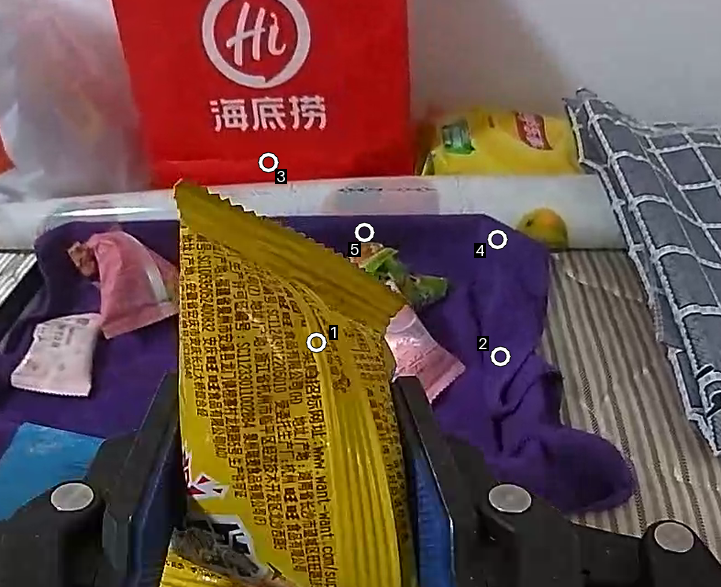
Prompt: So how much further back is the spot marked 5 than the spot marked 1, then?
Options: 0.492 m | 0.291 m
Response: 0.291 m

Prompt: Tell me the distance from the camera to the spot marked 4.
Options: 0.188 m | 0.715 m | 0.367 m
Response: 0.367 m

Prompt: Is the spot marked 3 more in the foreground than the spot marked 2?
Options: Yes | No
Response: No

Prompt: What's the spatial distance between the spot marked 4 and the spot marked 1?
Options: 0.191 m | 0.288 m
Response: 0.288 m

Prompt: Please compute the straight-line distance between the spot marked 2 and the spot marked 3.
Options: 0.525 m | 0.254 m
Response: 0.254 m

